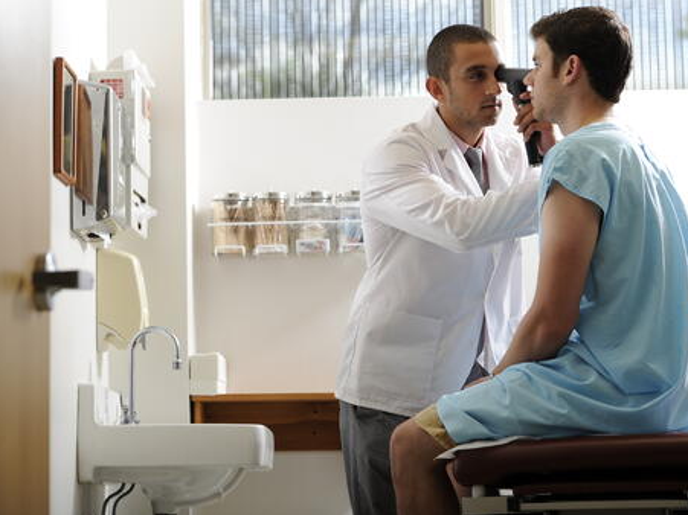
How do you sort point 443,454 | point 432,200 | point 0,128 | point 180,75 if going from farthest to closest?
point 180,75
point 432,200
point 443,454
point 0,128

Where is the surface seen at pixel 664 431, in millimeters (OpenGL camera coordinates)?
(540, -294, -2159)

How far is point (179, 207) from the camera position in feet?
13.5

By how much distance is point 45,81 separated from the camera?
178 centimetres

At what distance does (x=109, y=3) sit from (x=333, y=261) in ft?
3.76

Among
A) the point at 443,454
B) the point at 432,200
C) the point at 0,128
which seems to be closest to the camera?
the point at 0,128

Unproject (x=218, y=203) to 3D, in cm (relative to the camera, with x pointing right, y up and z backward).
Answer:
(-42, 18, -428)

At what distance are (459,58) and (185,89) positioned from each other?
1223mm

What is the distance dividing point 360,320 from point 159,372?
1.12 m

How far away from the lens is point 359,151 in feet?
14.4

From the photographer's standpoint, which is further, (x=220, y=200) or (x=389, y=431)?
(x=220, y=200)

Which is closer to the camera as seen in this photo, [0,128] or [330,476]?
[0,128]

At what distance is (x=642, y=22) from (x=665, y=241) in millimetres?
2614

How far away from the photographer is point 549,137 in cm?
292

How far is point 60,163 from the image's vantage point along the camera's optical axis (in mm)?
2862

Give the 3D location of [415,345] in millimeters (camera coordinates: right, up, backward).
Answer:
(175, -214, -3102)

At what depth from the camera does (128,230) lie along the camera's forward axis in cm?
392

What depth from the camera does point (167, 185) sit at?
4122 millimetres

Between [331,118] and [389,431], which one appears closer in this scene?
[389,431]

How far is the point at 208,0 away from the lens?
462 centimetres

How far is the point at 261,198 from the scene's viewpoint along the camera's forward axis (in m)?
4.28

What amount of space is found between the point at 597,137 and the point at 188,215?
214cm

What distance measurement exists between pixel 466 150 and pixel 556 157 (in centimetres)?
110
